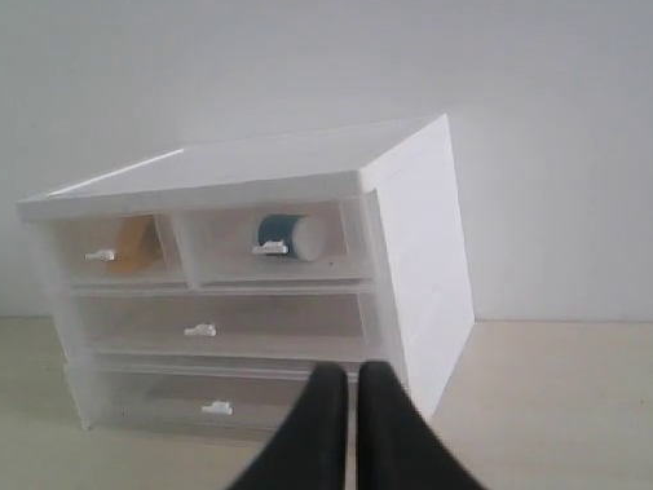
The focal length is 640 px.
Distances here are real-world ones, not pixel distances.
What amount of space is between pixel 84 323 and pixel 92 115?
0.350 m

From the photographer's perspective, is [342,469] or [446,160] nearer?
[342,469]

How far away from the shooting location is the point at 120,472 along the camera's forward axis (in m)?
0.594

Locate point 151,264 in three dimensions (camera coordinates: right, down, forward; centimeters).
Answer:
(-16.4, 1.8, 61.0)

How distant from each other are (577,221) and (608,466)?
0.898 feet

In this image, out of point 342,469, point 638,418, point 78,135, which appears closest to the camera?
point 342,469

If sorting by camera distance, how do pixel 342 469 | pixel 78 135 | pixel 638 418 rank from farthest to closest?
pixel 78 135
pixel 638 418
pixel 342 469

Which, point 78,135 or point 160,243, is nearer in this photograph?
point 160,243

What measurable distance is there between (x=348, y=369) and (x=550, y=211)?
11.67 inches

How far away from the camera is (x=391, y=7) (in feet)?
2.169

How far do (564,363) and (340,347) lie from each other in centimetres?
24.6

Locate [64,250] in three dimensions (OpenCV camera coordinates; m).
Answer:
(-0.254, 0.005, 0.635)

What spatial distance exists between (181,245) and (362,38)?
30.7cm

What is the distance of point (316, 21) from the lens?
701mm

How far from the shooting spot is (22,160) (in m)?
0.973

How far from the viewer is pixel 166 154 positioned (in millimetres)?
784

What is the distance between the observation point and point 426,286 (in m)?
0.572

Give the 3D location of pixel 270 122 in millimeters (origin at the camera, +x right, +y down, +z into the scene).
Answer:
(-67, -148, 770)

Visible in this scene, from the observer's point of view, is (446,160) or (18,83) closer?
(446,160)

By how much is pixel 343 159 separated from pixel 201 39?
36.1cm

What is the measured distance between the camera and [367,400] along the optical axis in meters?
0.101

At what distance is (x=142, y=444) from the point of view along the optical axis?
25.01 inches

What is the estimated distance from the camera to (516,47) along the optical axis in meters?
0.625
